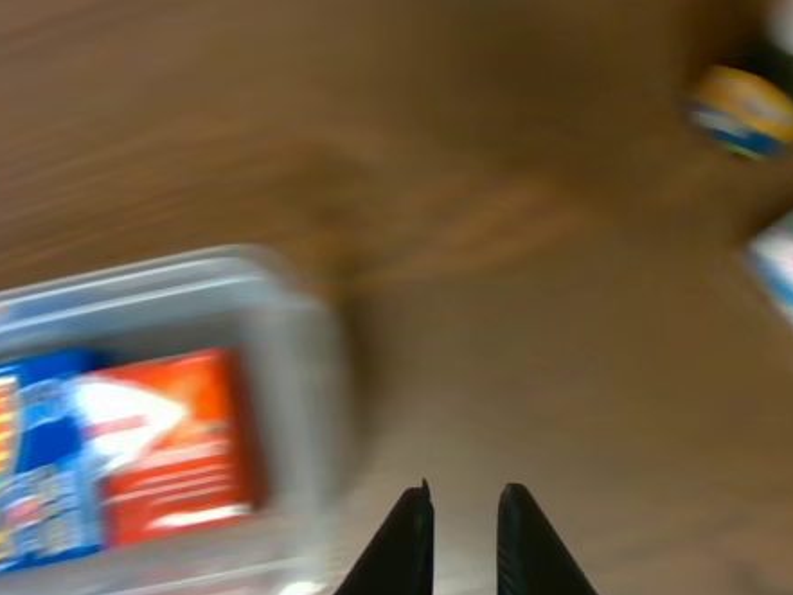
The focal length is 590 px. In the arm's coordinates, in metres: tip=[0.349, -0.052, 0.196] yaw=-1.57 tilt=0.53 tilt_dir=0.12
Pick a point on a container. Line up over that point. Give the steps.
Container: at (87, 588)
Going straight down, the gripper lands at: (494, 424)
Error right in the image ≈ -0.215 m
Error up in the image ≈ -0.089 m
Image right, in the arm's axes = (cos(yaw), sin(yaw)) = (cos(-1.57), sin(-1.57)) = (0.001, -1.000)
Image up, in the arm's axes = (-sin(yaw), cos(yaw)) = (1.000, 0.001)
Move = error right * image right + error up * image up = -0.215 * (0.001, -1.000) + (-0.089) * (1.000, 0.001) = (-0.089, 0.215) m
Goal = tip + move = (0.349, -0.052) + (-0.089, 0.215) = (0.260, 0.163) m
Length of the move = sqrt((-0.089)^2 + 0.215^2) = 0.233 m
Lined up to begin with (within 0.02 m)? 0.233 >= 0.02, so no
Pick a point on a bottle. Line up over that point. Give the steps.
Bottle: at (763, 94)
Going straight down, the gripper lands at: (494, 424)
Error right in the image ≈ 0.112 m
Error up in the image ≈ 0.141 m
Image right, in the arm's axes = (cos(yaw), sin(yaw)) = (cos(-1.57), sin(-1.57)) = (0.001, -1.000)
Image up, in the arm's axes = (-sin(yaw), cos(yaw)) = (1.000, 0.001)
Move = error right * image right + error up * image up = 0.112 * (0.001, -1.000) + 0.141 * (1.000, 0.001) = (0.141, -0.112) m
Goal = tip + move = (0.349, -0.052) + (0.141, -0.112) = (0.490, -0.164) m
Length of the move = sqrt(0.141^2 + (-0.112)^2) = 0.180 m
Lined up to begin with (within 0.02 m)? 0.180 >= 0.02, so no
